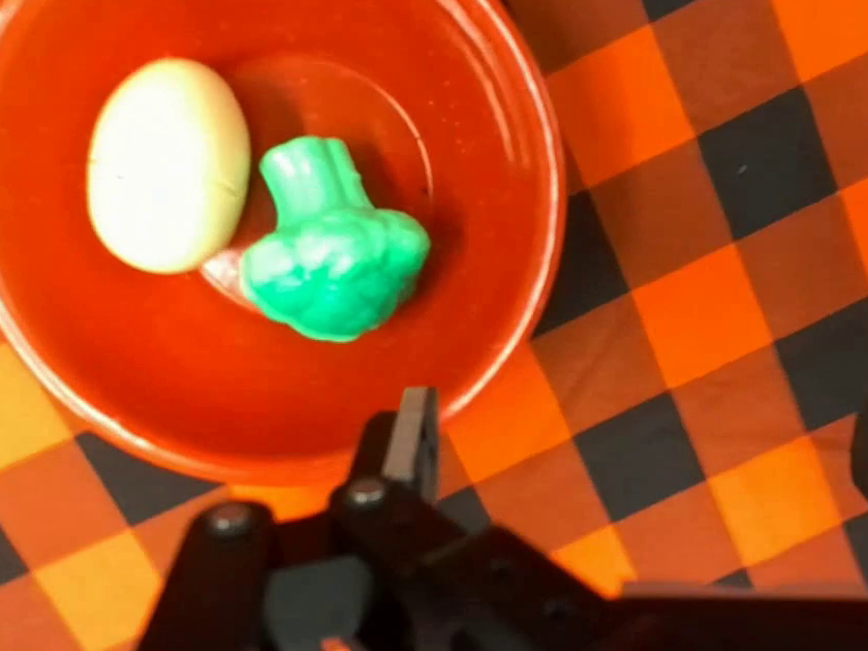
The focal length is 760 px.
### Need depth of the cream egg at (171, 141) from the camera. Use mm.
220 mm, roughly.

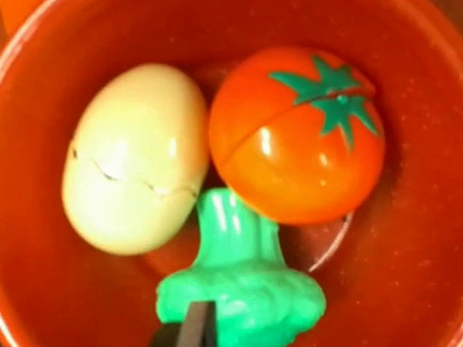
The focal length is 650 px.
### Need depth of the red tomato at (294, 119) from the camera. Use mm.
189 mm, roughly.

